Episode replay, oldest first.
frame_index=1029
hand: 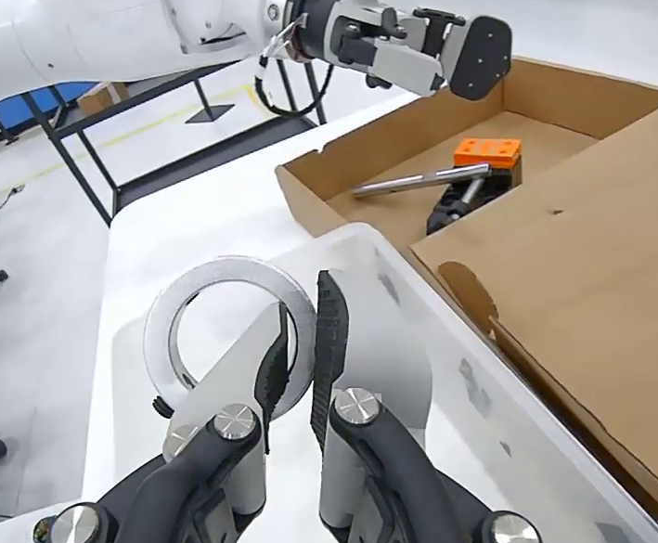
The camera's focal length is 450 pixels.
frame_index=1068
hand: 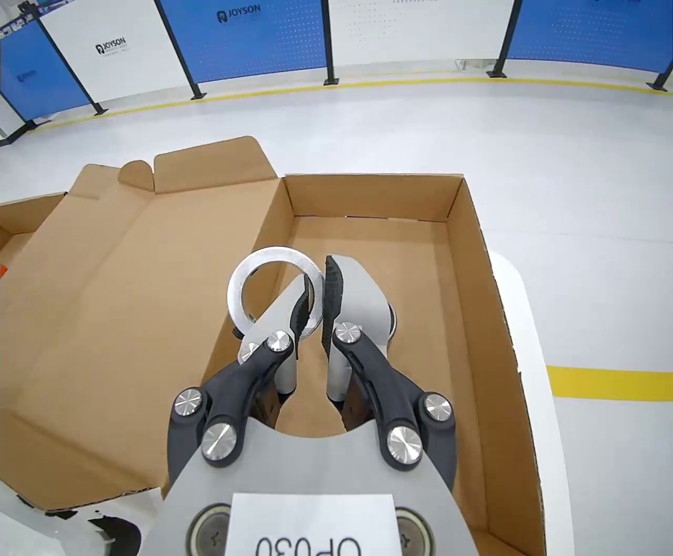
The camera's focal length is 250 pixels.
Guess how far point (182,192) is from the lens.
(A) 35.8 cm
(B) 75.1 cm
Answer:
A
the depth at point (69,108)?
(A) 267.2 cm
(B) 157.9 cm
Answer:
A
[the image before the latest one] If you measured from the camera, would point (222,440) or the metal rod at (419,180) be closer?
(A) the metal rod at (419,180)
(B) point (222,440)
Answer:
B
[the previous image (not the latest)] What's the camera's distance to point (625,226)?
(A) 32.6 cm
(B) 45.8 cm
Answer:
A
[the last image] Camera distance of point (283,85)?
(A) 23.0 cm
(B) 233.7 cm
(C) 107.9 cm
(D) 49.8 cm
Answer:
B
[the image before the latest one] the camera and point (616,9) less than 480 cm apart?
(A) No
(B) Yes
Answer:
B
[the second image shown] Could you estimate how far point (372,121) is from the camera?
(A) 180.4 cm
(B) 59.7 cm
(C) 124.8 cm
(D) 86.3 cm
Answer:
A
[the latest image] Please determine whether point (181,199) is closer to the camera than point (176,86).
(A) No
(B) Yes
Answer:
B
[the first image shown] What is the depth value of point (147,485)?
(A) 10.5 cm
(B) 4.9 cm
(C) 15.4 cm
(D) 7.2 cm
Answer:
D
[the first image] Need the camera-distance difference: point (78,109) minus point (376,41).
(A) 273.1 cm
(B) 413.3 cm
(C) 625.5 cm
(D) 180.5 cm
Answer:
D
